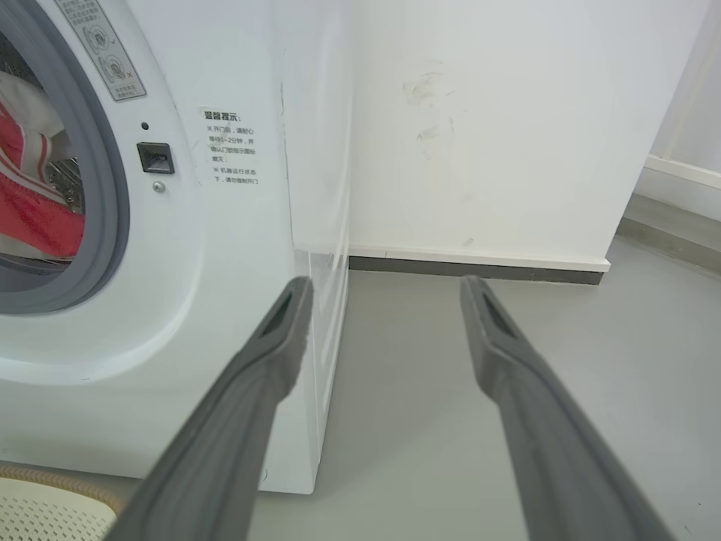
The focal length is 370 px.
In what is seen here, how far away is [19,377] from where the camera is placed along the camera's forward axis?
0.418 meters

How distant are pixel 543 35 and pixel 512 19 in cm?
6.9

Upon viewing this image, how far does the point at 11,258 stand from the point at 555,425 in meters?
0.580

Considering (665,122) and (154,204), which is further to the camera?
(665,122)

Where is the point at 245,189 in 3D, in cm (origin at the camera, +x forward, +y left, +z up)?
(26.7, 8.1, 5.7)

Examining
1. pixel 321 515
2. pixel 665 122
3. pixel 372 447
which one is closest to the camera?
pixel 321 515

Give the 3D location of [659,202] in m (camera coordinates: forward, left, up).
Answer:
(1.319, -1.124, 0.257)

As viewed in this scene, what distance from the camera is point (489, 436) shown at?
61.3 centimetres

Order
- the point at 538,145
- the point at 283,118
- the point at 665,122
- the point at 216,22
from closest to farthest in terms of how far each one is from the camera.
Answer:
the point at 216,22, the point at 283,118, the point at 538,145, the point at 665,122

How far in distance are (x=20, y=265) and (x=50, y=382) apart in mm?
140

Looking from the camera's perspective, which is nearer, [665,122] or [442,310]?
[442,310]

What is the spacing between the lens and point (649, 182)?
1.311 m

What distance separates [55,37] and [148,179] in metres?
0.103

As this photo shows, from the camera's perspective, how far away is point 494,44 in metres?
0.702

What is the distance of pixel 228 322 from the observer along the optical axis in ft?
1.117

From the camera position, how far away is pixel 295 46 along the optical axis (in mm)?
255

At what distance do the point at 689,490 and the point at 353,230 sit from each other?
0.809 meters

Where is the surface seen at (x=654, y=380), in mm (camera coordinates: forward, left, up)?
(699, -585, -220)

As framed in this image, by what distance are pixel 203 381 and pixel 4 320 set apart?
0.717ft

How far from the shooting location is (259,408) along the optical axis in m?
0.075

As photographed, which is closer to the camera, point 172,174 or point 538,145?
point 172,174

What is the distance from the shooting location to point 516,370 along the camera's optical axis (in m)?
0.079

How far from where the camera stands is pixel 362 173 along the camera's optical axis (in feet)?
2.873
